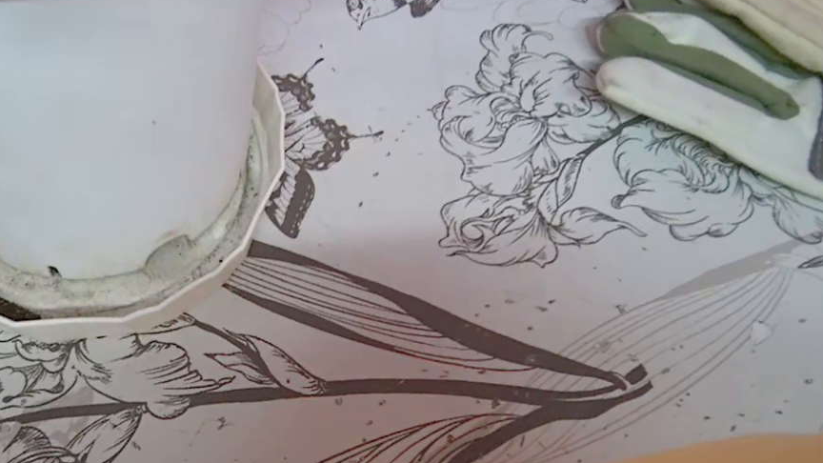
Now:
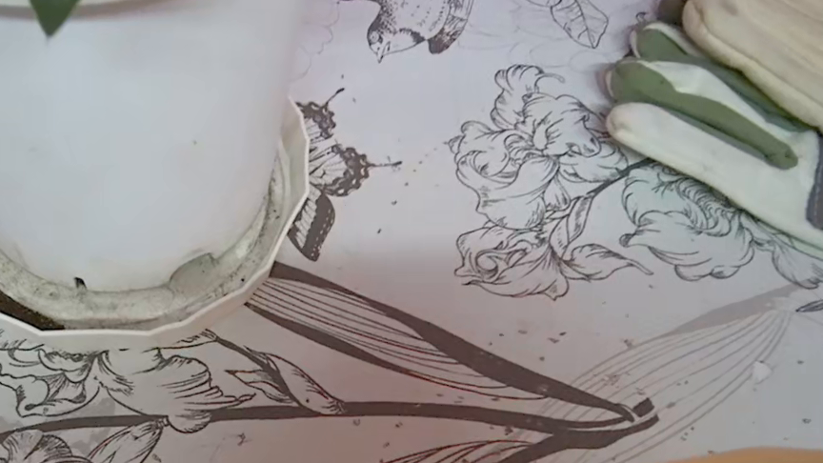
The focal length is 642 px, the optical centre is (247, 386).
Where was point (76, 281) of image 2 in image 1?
[51, 270]
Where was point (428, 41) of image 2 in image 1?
[410, 4]
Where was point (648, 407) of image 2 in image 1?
[641, 374]
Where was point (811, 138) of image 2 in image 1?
[813, 85]
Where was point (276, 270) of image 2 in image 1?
[255, 249]
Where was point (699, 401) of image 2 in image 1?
[695, 365]
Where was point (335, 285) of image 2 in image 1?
[315, 262]
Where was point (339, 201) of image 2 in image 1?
[319, 175]
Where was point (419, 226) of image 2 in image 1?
[402, 197]
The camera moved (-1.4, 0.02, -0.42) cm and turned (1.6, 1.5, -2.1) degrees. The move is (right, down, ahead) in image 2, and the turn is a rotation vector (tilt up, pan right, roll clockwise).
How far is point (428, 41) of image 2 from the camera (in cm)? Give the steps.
Match in image 1: (410, 4)
Lens distortion: small, but non-square pixels can throw off triangulation
Estimated depth ≈ 33.1 cm
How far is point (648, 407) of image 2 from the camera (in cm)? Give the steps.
Match in image 1: (641, 374)
Lens distortion: small
Corrected for the turn = (641, 374) rotated by (-1.6, -1.5, 2.1) degrees = (618, 406)
Parallax in x = 618 - 648 = -30 px
Pixels from centre = 618 - 247 = 371 px
Depth = (focal length * move right - pixels from centre * move ahead) / parallax = (642 * (-1.4) - 371 * (-0.42)) / (-30) = (-898.8 - (-155.82)) / (-30) = -742.98 / (-30) = 24.8 cm
